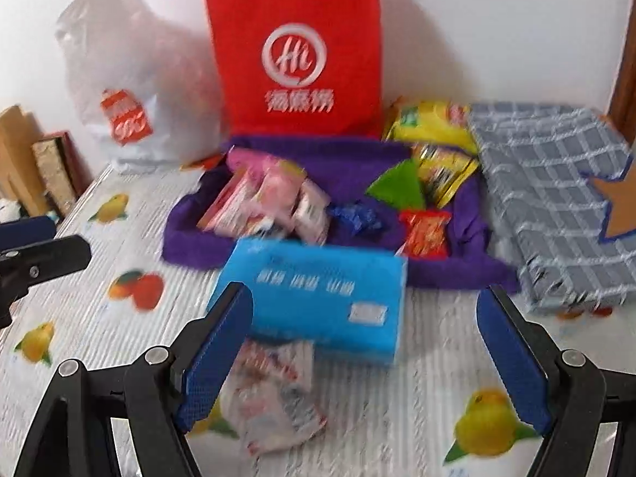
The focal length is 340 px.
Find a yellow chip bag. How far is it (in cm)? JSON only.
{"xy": [444, 170], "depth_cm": 39.4}
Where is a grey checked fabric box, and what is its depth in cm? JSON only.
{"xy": [536, 150], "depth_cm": 44.0}
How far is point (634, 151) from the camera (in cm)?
50.2
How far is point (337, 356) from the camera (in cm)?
24.8
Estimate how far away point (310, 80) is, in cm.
42.0
